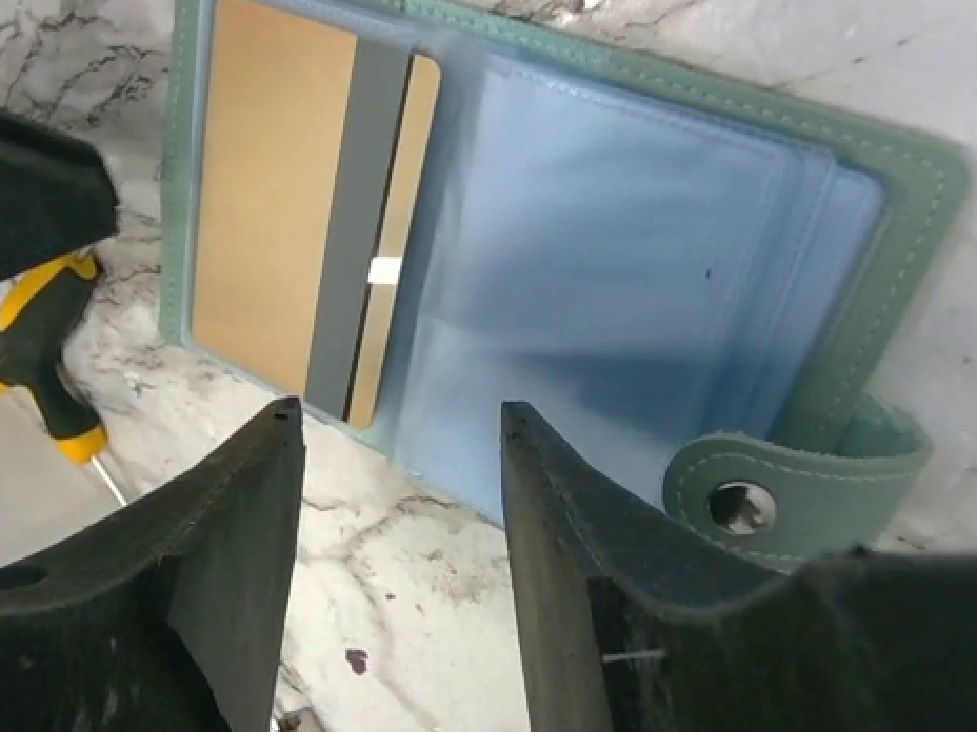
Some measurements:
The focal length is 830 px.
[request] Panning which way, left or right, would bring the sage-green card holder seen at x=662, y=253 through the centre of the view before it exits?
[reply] right
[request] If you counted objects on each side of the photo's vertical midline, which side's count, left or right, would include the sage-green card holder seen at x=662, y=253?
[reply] right
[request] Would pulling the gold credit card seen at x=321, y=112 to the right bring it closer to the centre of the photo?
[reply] yes
